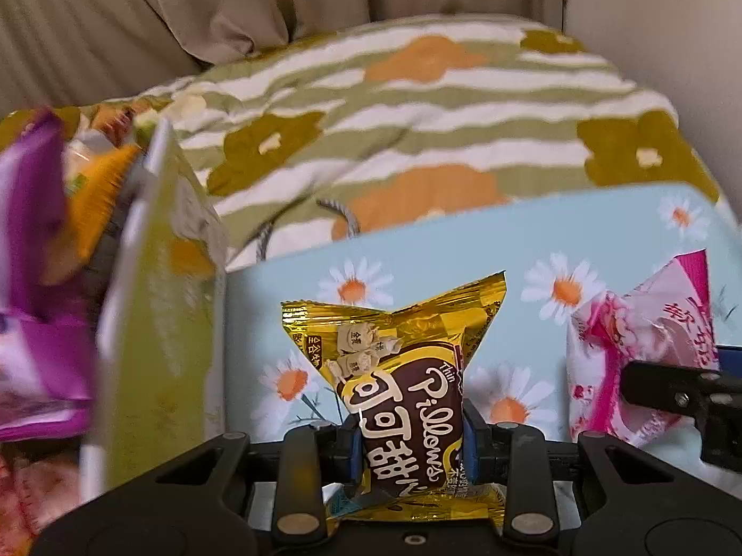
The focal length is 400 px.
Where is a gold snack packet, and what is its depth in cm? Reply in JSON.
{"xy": [393, 367], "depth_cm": 13.2}
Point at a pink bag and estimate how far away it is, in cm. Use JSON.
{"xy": [662, 323], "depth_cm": 14.4}
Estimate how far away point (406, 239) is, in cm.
28.1
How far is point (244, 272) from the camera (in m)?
0.276
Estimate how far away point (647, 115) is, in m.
0.583
